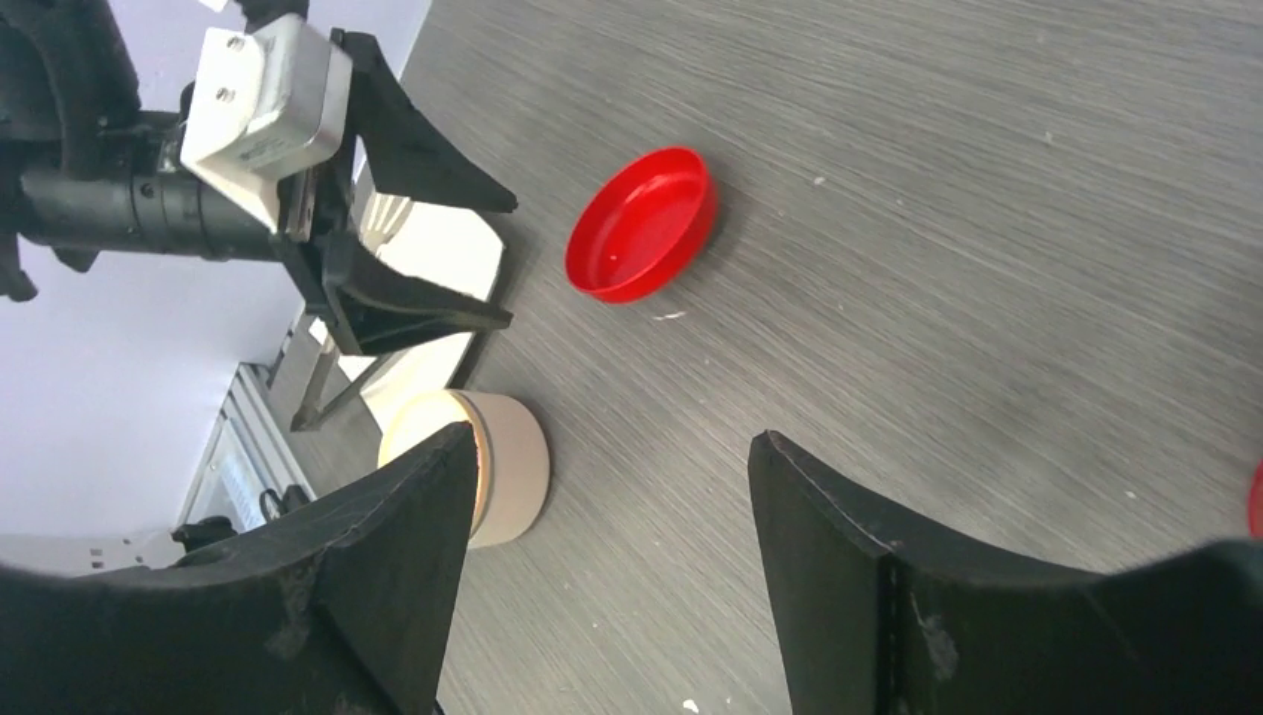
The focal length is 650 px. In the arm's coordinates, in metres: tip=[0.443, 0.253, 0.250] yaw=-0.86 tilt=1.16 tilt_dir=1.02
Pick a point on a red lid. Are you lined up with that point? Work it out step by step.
Red lid: at (641, 224)
Where the gripper would land if lowered vertically: (875, 467)
Offset right in the image ≈ -0.140 m
Offset up in the image ≈ 0.167 m
Image right, in the arm's axes = (cos(yaw), sin(yaw)) = (cos(-0.86), sin(-0.86)) = (0.652, -0.758)
Image up, in the arm's axes = (-sin(yaw), cos(yaw)) = (0.758, 0.652)
Move = offset right × image right + offset up × image up = -0.140 × (0.652, -0.758) + 0.167 × (0.758, 0.652) = (0.035, 0.215) m
Target = tip + move = (0.443, 0.253) + (0.035, 0.215) = (0.478, 0.468) m
Distance to move = √(0.035² + 0.215²) = 0.218 m
Lined up (within 0.02 m)? 0.218 ≥ 0.02, so no
